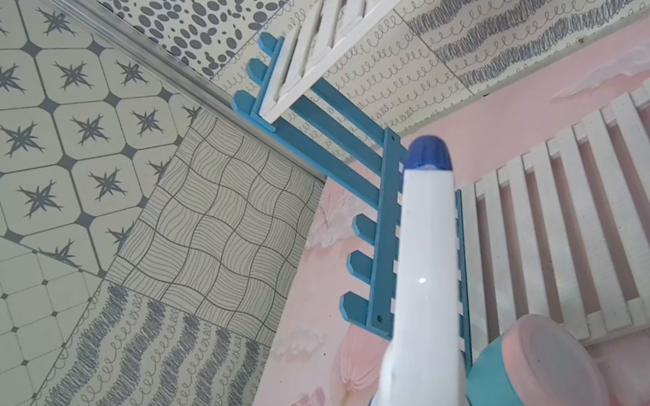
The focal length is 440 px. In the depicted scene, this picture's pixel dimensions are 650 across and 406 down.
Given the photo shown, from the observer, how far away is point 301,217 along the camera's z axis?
92.3 cm

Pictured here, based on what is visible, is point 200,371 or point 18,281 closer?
point 18,281

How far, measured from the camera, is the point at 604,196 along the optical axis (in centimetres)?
36.0

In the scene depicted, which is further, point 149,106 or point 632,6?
point 149,106

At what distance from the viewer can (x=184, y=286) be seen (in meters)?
0.768

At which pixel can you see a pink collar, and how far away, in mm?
[533,391], 265 mm

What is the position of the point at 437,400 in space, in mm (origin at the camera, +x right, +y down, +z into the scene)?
(23, 37, 87)

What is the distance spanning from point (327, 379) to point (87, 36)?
2.011 ft

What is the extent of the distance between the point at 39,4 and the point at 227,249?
436 mm

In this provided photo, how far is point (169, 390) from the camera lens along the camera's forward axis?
721 mm

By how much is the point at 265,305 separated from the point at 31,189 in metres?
0.372

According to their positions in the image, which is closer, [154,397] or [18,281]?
[18,281]

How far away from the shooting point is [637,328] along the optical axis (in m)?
0.293

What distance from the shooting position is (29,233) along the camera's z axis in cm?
67.5

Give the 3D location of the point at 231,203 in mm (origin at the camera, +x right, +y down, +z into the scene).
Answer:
(-155, 0, 846)

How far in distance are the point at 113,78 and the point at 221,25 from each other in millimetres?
197

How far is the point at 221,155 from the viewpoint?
85.6 cm

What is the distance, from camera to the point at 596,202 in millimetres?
363
